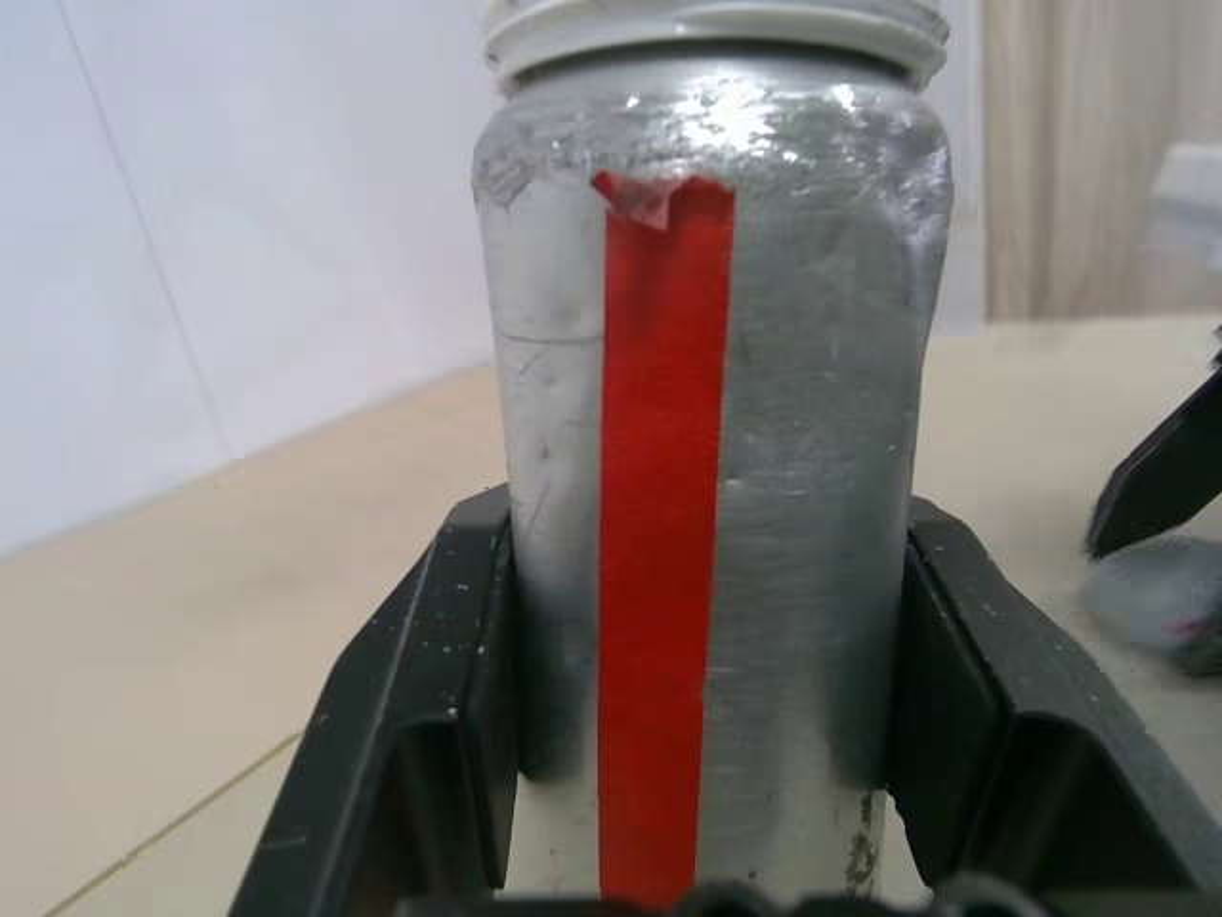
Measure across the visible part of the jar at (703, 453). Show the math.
True size ≈ 3.7 cm
Endpoints: (506, 453), (913, 453)
Size in the image = 913 - 506 = 407 px
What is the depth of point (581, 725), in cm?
7.1
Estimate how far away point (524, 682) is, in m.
0.075
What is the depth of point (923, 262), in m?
0.062
